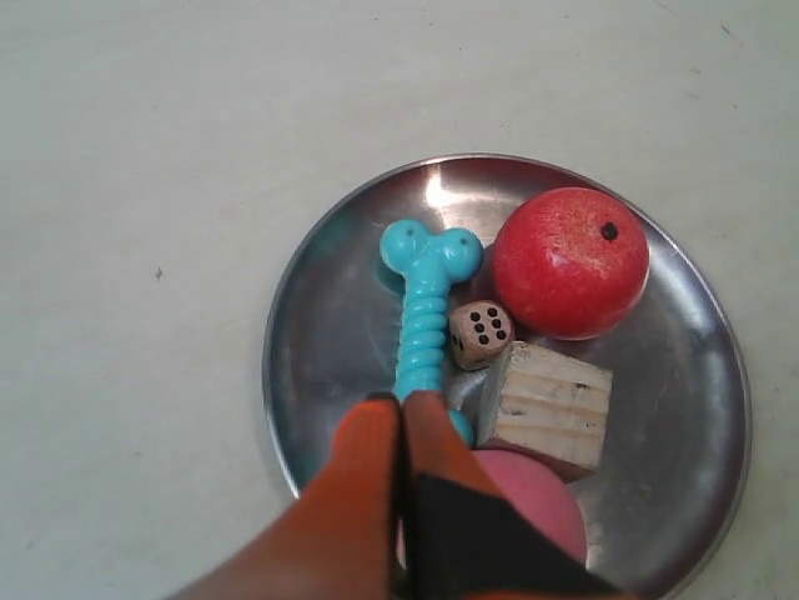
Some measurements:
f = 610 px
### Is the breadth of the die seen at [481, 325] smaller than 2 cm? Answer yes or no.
No.

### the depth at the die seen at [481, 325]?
31.8 cm.

